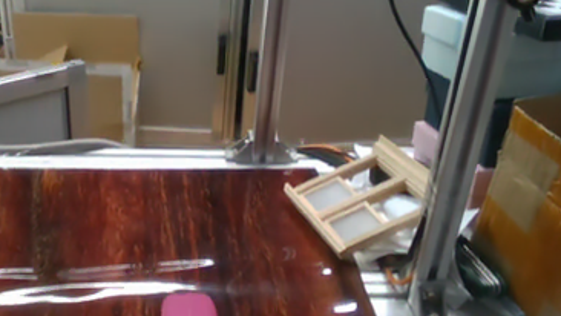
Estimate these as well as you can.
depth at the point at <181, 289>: 28.0 in
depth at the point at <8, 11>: 84.0 in
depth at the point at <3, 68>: 71.6 in
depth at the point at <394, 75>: 92.2 in
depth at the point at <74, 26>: 83.6 in
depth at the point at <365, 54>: 89.3 in
